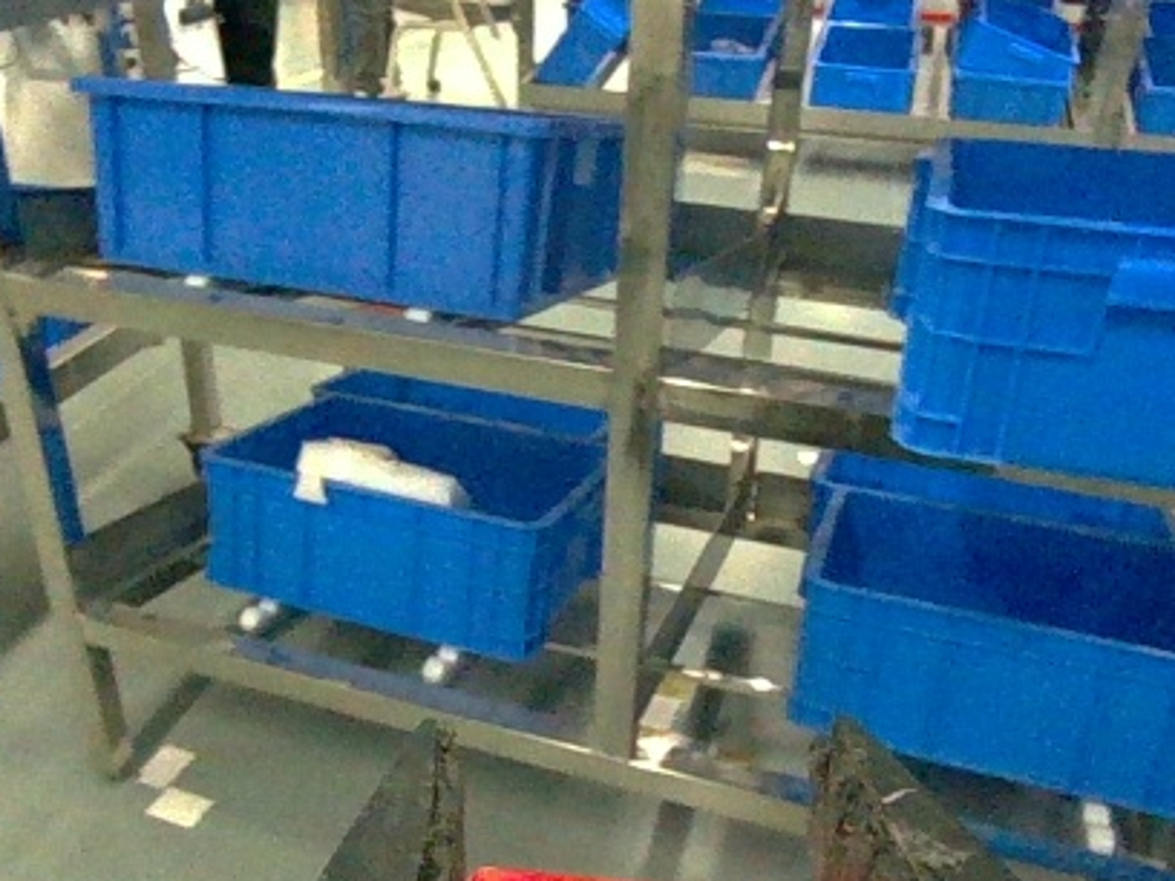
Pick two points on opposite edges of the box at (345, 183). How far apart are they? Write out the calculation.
Real size ≈ 17.0 cm
Endpoints: (336, 290), (353, 98)
Apparent size = sqrt((353 - 336)^2 + (290 - 98)^2) = 193 px
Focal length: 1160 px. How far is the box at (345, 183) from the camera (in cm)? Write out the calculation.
Distance from the camera = focal length * real size / apparent size = 1160 * 17.0 / 193 = 102.2 cm
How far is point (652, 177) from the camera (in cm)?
83.9
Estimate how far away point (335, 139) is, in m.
1.003
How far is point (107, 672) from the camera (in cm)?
138.2
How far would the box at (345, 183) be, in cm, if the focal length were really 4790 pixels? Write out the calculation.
Distance from the camera = focal length * real size / apparent size = 4790 * 17.0 / 193 = 421.9 cm
